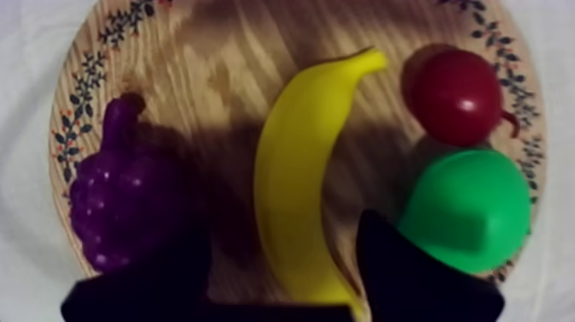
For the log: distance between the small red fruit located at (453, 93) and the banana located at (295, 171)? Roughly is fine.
Around 8 centimeters.
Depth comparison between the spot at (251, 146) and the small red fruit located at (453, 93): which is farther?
The spot at (251, 146) is the more distant one.
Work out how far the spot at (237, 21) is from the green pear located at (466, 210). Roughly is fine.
Roughly 14 centimeters in a straight line.
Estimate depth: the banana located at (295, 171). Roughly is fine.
I'd estimate 14 centimeters.
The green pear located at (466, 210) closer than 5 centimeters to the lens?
No.
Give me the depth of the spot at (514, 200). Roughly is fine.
Roughly 12 centimeters.
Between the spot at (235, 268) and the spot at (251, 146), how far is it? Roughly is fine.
Around 7 centimeters.
